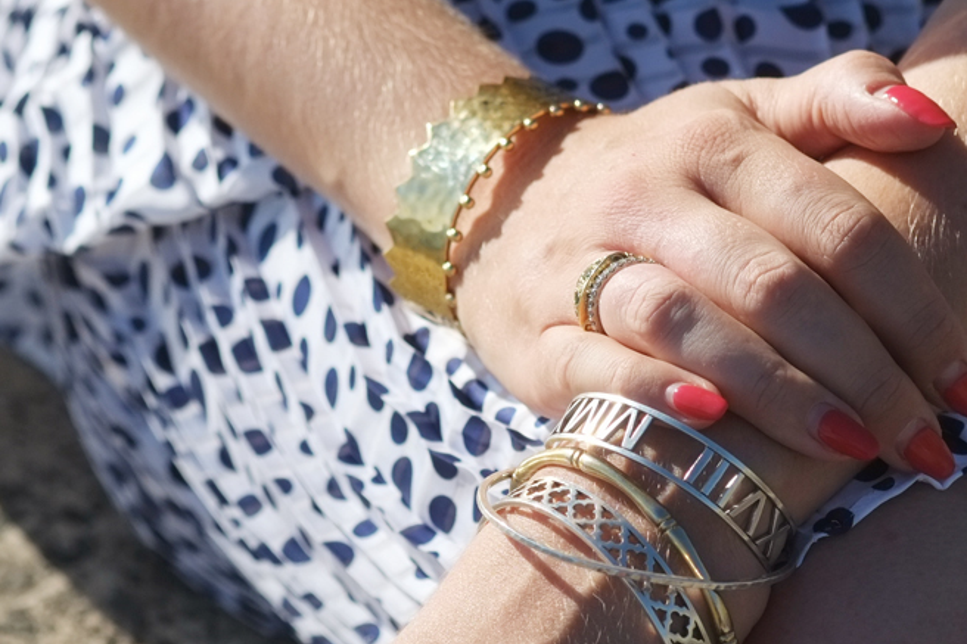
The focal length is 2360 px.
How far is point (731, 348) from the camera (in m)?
0.50
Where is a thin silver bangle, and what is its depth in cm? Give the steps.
Location: (602, 565)
Edges: (481, 512), (779, 582)
Span in pixels = √((779 − 481)² + (582 − 512)²) = 306 px
Actual span ≈ 6.6 cm
Depth = focal length × actual span / span in pixels = 2360 × 6.6 / 306 = 50.9 cm
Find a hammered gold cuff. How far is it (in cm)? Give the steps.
Location: (456, 183)
Edges: (397, 289), (529, 77)
Span in pixels = √((529 − 397)² + (289 − 77)²) = 250 px
Actual span ≈ 6.1 cm
Depth = focal length × actual span / span in pixels = 2360 × 6.1 / 250 = 57.6 cm
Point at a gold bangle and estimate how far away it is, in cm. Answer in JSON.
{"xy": [650, 597], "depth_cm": 49.7}
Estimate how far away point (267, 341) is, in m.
0.65
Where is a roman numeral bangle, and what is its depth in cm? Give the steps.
Location: (699, 475)
Edges: (572, 401), (793, 537)
Span in pixels = √((793 − 572)² + (537 − 401)²) = 259 px
Actual span ≈ 5.6 cm
Depth = focal length × actual span / span in pixels = 2360 × 5.6 / 259 = 51.0 cm
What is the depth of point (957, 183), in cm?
53.7
